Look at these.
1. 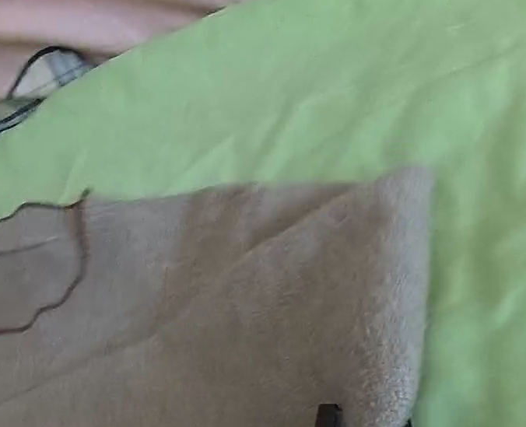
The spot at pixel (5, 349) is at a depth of 25 centimeters.
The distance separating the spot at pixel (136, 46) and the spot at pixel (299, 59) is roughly 16 centimeters.
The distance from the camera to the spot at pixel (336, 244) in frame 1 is 16 centimeters.
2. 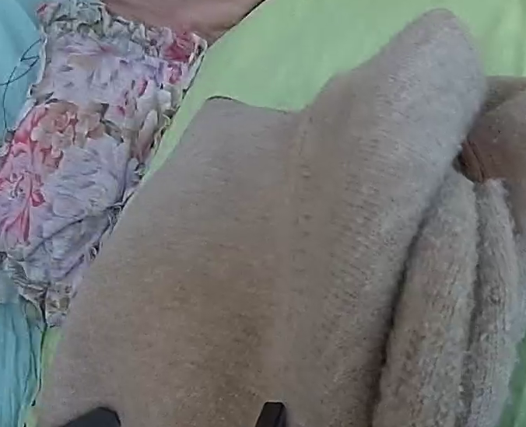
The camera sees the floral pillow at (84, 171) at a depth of 60 centimeters.
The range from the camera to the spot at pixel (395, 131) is 12 centimeters.
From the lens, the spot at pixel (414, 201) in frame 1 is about 16 centimeters away.
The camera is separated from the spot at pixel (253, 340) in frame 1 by 16 centimeters.
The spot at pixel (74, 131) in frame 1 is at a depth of 36 centimeters.
